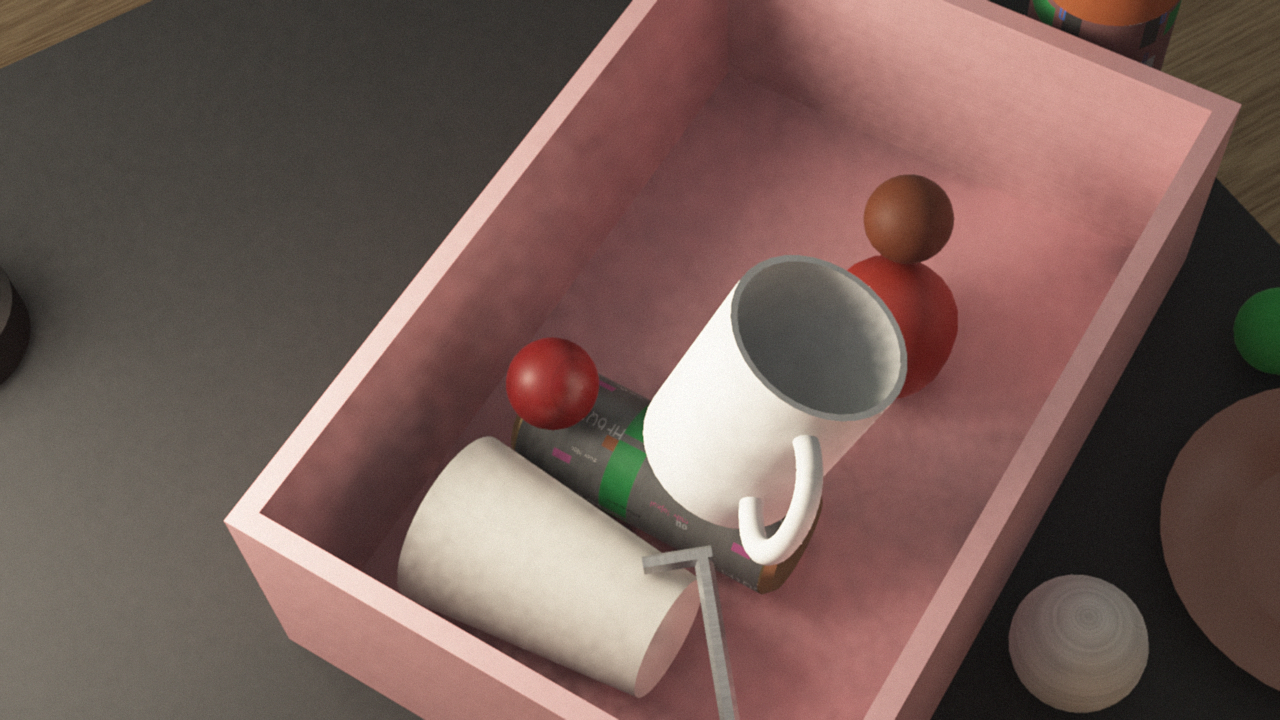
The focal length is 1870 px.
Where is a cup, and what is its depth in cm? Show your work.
Location: (544, 571)
Edges: (421, 503), (686, 635)
Apparent size = √((686 - 421)² + (635 - 503)²) = 296 px
True size ≈ 12.4 cm
Depth = focal length · true size / apparent size = 1870 · 12.4 / 296 = 78.3 cm
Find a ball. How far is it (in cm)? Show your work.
Location: (552, 383)
Edges: (506, 383), (598, 383)
Apparent size = 598 - 506 = 92 px
True size ≈ 3.9 cm
Depth = focal length · true size / apparent size = 1870 · 3.9 / 92 = 79.3 cm
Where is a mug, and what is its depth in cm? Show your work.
Location: (755, 430)
Edges: (695, 514), (864, 283)
Apparent size = √((864 - 695)² + (514 - 283)²) = 286 px
True size ≈ 11.6 cm
Depth = focal length · true size / apparent size = 1870 · 11.6 / 286 = 75.8 cm
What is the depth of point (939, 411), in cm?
86.5
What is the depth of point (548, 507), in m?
0.771
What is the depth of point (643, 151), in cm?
91.7
